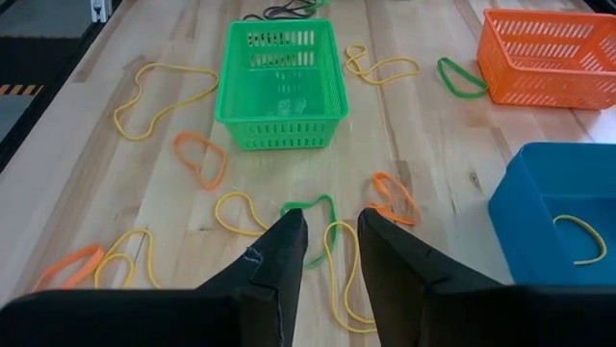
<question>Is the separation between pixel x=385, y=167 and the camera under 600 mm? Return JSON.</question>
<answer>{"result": true}</answer>
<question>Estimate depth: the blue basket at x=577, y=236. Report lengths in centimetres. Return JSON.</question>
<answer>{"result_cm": 25.9}</answer>
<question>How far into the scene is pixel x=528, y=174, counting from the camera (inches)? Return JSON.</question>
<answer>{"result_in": 8.6}</answer>
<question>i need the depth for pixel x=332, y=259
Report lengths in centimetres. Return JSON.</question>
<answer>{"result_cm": 24.9}</answer>
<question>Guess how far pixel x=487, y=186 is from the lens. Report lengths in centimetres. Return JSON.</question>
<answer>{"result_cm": 29.0}</answer>
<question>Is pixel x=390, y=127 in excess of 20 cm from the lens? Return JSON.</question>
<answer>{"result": true}</answer>
